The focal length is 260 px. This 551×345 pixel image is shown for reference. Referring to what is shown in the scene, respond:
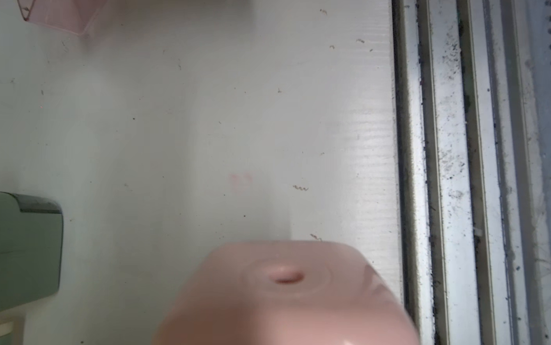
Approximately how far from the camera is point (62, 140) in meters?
0.19

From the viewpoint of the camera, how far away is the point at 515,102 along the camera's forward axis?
0.18 meters

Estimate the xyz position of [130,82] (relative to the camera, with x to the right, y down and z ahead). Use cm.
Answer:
(-10.2, -5.8, 19.4)

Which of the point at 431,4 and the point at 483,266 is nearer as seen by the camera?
the point at 483,266

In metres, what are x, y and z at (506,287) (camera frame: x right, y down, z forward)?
(0.152, 0.071, 0.160)

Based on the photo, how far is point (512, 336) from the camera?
154mm

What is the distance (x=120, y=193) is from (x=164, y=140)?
4.4 centimetres

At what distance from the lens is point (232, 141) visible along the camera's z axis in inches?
7.25

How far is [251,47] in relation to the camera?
195 millimetres

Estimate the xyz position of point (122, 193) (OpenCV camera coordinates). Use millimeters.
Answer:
(-103, 14, 181)

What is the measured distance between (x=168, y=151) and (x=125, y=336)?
0.12 meters

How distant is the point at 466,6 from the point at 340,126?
12.7cm

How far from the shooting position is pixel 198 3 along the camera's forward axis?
0.663 ft

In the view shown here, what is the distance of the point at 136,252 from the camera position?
174mm

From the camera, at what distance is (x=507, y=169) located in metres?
0.17

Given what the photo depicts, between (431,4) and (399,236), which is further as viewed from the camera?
(431,4)

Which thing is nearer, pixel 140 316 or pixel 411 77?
pixel 140 316

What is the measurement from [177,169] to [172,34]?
9.3cm

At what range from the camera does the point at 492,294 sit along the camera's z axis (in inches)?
6.31

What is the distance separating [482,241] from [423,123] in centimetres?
8.5

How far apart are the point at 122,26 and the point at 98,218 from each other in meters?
0.13
